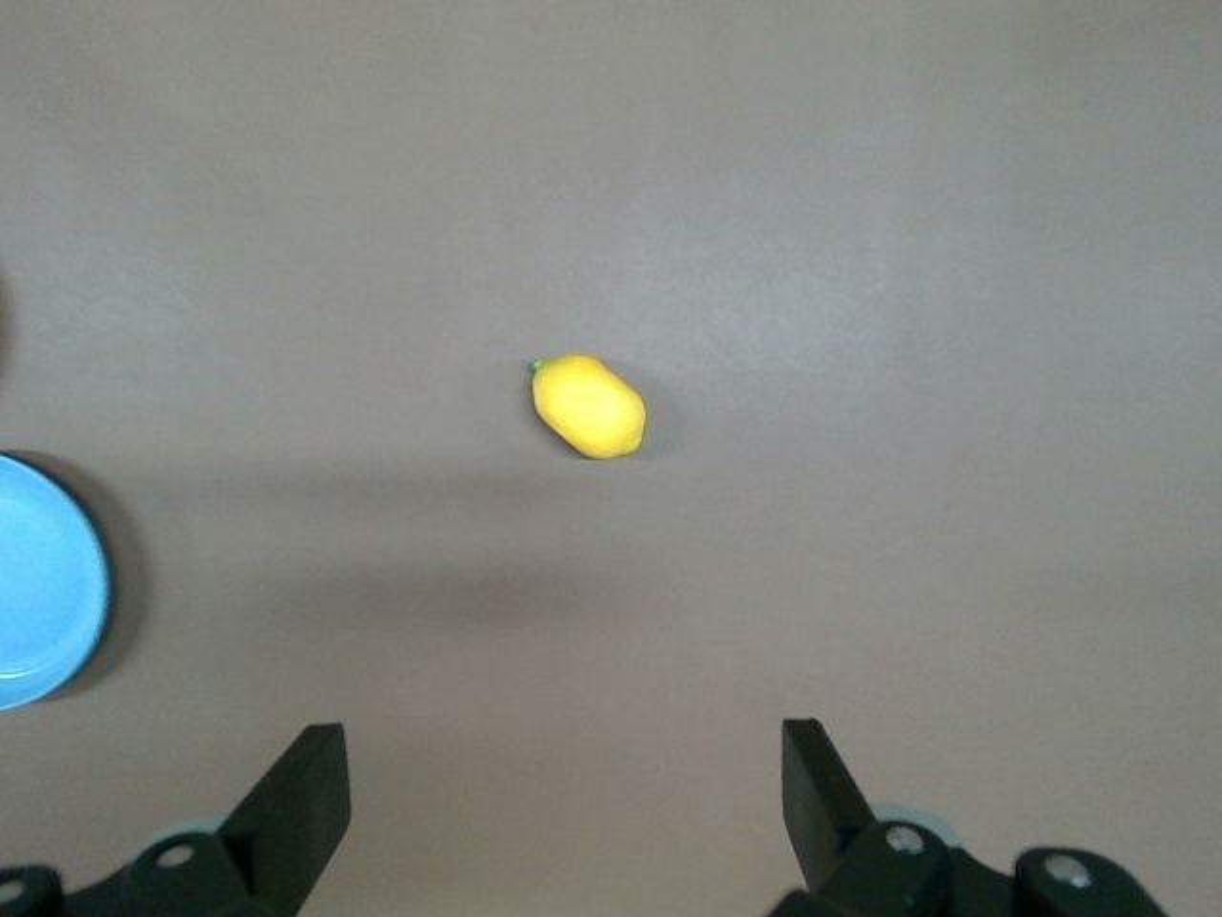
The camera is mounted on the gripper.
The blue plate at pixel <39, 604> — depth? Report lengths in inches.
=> roughly 21.8in
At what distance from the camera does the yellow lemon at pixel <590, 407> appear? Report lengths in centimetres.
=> roughly 49.0cm
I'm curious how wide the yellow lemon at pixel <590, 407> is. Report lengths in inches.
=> roughly 2.3in
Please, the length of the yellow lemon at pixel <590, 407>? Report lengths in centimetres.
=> roughly 9.5cm
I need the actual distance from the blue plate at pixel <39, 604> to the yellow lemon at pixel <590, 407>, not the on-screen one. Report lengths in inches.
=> roughly 17.6in
